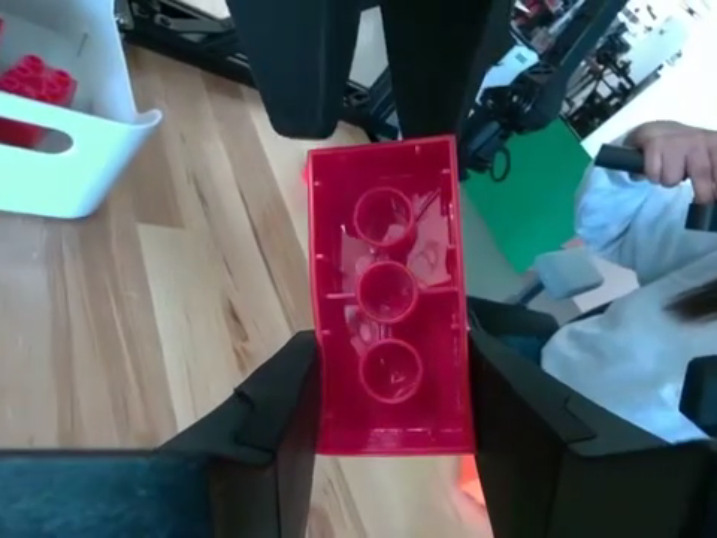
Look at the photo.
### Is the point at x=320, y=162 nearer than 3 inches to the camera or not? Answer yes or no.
No.

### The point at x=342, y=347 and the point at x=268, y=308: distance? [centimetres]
Best guess: 23.8 centimetres.

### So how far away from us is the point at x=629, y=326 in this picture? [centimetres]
Roughly 72.9 centimetres from the viewpoint.

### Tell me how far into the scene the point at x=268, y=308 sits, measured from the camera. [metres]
The point at x=268, y=308 sits about 0.330 metres away.

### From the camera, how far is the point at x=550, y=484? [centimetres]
Roughly 6.6 centimetres from the viewpoint.

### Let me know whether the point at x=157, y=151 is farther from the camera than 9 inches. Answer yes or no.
Yes.

